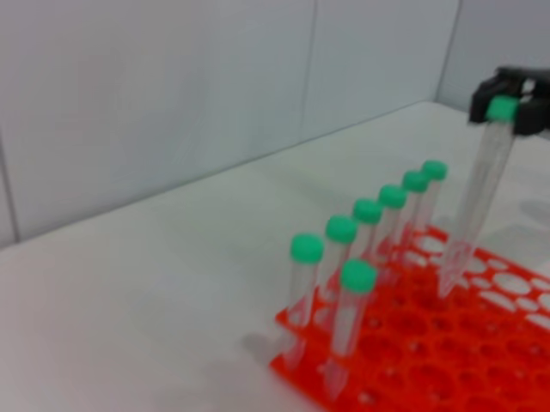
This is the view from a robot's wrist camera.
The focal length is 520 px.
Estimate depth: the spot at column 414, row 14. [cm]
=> It's about 79.0cm away.
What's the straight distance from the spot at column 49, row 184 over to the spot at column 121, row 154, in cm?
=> The distance is about 7.5cm.
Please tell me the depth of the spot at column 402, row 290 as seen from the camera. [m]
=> Roughly 0.403m from the viewpoint.
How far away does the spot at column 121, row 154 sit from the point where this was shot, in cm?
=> 52.6cm from the camera.
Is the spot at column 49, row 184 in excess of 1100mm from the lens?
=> No
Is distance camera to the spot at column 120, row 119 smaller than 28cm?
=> No
